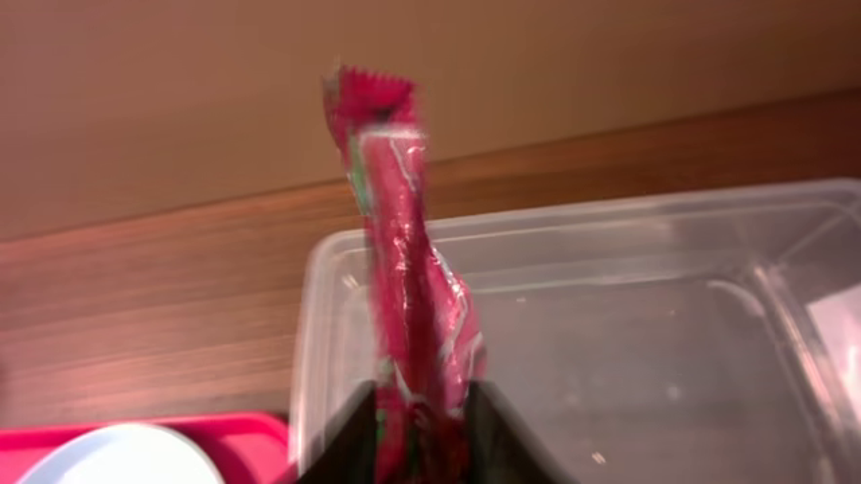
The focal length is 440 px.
Getting the TCP in line with the red tray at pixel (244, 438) takes 5.1 inches left and 7.2 inches down.
The small red crinkled snack wrapper is located 0.6 inches from the end effector's fingertips.
The scene depth at the red tray is 12.1 inches.
